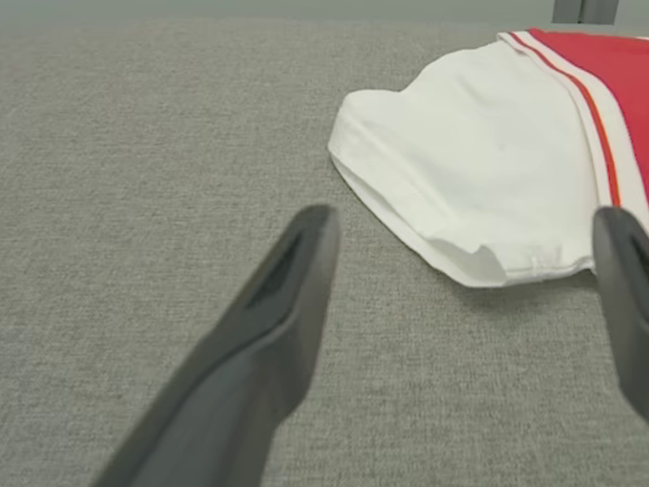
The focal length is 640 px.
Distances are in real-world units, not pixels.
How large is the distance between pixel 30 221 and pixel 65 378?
0.270 feet

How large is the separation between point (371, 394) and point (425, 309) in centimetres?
3.5

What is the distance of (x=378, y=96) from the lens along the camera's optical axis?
0.27 m

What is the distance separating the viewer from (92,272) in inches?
9.58

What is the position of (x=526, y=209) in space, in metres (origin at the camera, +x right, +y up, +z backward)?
(0.074, 0.012, -0.223)

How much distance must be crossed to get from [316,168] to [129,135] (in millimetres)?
92

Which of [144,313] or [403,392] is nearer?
[403,392]

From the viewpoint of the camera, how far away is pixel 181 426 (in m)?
0.07

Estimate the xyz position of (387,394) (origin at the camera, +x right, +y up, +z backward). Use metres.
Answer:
(0.020, -0.045, -0.193)

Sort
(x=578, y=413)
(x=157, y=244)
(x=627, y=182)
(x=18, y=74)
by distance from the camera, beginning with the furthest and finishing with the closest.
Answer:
(x=18, y=74) > (x=157, y=244) > (x=627, y=182) > (x=578, y=413)

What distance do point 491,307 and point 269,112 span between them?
0.510ft

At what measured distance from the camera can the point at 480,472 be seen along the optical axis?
6.84 inches

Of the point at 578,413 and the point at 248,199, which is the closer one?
the point at 578,413

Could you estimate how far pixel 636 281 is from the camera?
0.266 ft

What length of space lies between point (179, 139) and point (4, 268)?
8.9cm

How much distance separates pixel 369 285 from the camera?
0.22 meters

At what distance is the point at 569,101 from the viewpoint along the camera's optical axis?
245 mm

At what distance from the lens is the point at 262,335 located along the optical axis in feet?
0.26

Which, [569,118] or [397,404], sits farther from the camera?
[569,118]

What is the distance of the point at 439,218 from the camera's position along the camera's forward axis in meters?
0.23

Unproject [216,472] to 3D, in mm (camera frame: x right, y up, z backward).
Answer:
(-11, -23, -69)

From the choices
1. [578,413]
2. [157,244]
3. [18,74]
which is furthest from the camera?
[18,74]

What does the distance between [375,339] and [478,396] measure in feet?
0.12
